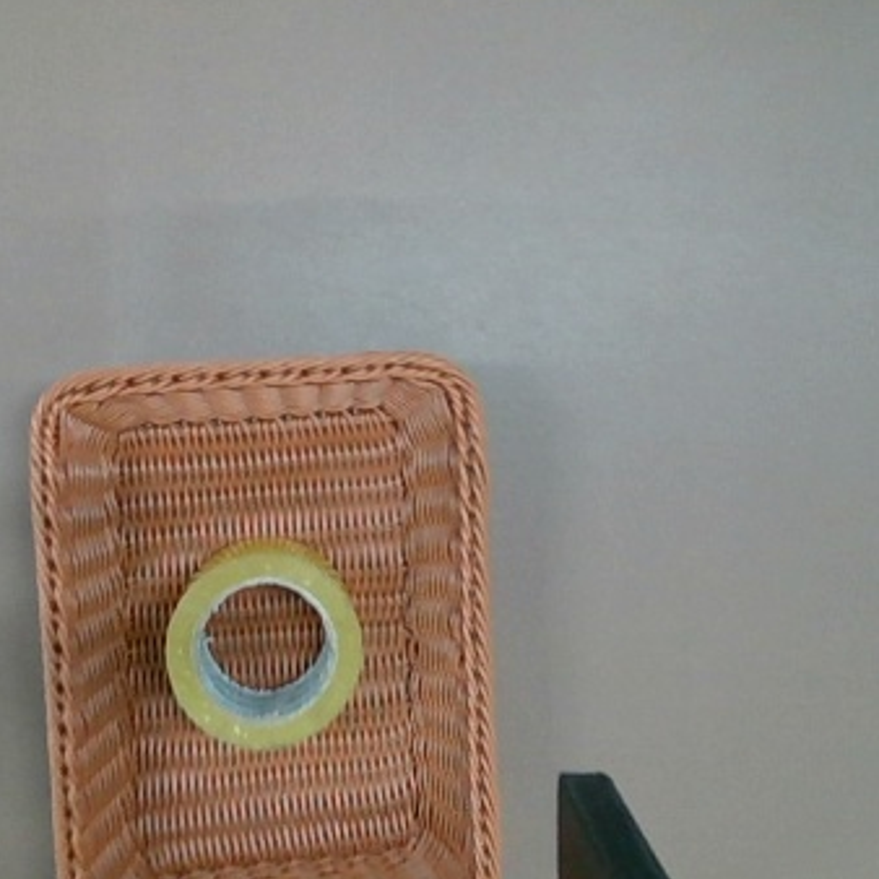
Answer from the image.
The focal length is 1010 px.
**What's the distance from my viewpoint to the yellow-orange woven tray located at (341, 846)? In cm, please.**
Roughly 61.9 cm from the viewpoint.

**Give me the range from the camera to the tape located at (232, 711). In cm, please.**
About 57.1 cm.

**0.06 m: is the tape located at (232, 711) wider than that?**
Yes

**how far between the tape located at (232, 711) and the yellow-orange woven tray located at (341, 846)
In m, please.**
I get 0.126 m.

